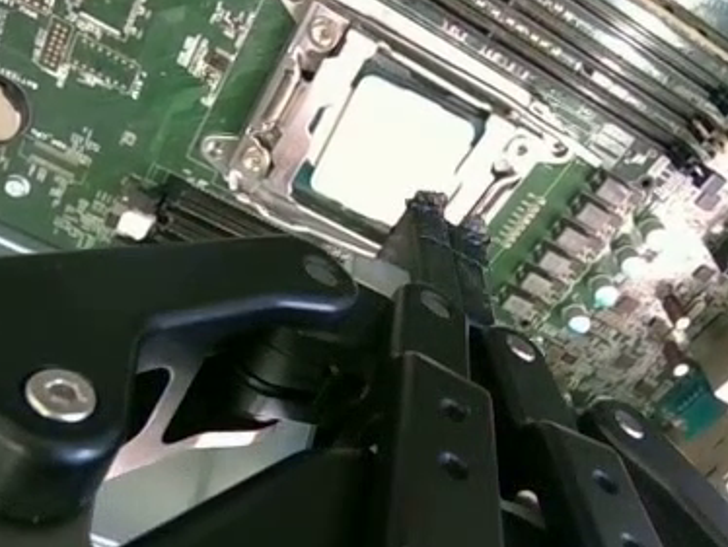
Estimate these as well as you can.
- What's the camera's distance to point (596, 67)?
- 22.8 centimetres
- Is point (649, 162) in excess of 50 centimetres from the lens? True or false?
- false
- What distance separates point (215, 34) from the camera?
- 22.9 centimetres
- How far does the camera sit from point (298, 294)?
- 10.6 centimetres
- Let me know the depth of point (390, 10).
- 22.2 centimetres
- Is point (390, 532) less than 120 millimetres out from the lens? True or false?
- true
